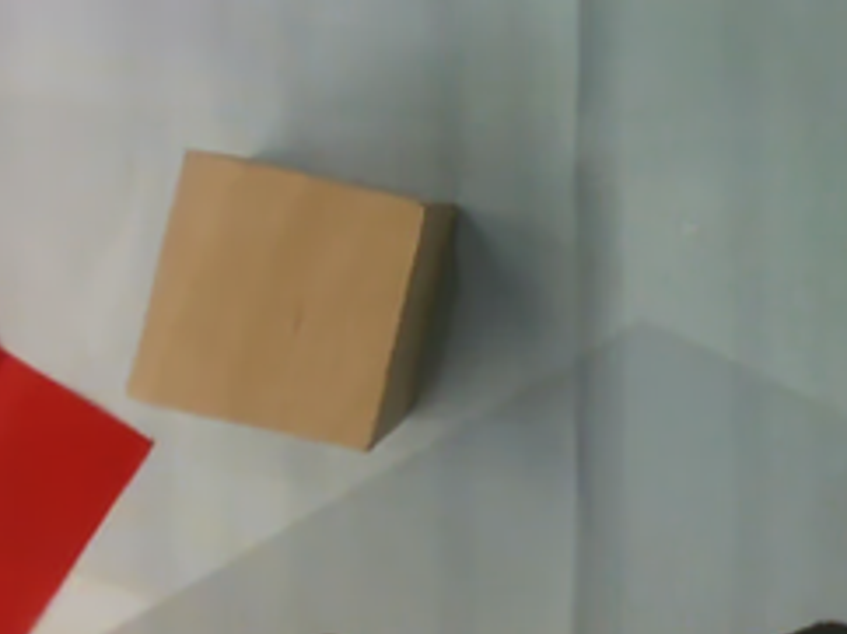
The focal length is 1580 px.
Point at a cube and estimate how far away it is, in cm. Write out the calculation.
Location: (299, 271)
Edge pixels: (265, 426), (321, 181)
Size in the image = √((321 - 265)² + (426 - 181)²) = 251 px
Actual size ≈ 5.8 cm
Distance from the camera = focal length · actual size / size in the image = 1580 · 5.8 / 251 = 36.5 cm
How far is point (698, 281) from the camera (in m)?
0.426
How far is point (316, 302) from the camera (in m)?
0.366
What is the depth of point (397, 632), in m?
0.425
